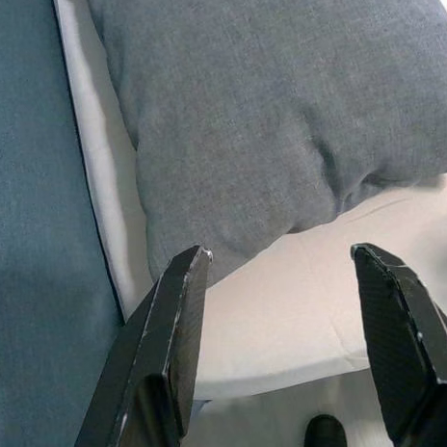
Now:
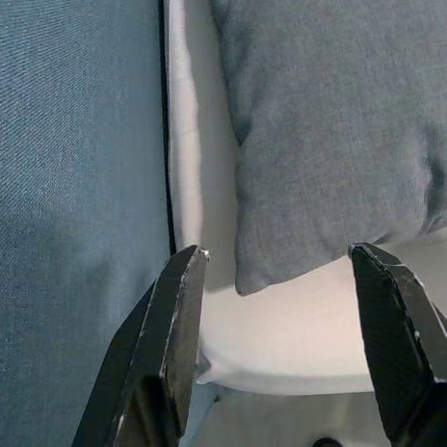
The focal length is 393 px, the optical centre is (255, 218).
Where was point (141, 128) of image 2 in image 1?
[36, 158]
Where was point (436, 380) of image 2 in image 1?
on the gripper
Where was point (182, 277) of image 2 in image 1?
on the gripper
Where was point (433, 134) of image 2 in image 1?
[311, 114]
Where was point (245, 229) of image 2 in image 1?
[150, 245]
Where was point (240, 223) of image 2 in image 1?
[146, 240]
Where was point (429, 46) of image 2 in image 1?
[294, 21]
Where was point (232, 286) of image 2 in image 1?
hidden
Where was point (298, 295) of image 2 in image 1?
[230, 296]
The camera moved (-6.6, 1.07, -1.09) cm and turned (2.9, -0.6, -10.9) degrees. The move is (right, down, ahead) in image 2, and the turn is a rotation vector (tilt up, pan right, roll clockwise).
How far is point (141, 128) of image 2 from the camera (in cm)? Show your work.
Same point in image 1: (36, 158)
Lens distortion: small
Without the rotation = (36, 158) rotated by (-2.9, 0.6, 10.9) degrees = (56, 139)
Shift in x = 56 - 141 = -85 px
Pixels from centre = 56 - 255 = -199 px
Depth = (focal length * move right - pixels from centre * move ahead) / shift = (393 * (-6.6) - (-199) * (-1.09)) / (-85) = (-2593.8 - 216.91) / (-85) = -2810.71 / (-85) = 33.1 cm
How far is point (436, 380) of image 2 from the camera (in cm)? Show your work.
Same point in image 1: it moves with the camera, so can't triangulate
Estimated depth: about 6.6 cm
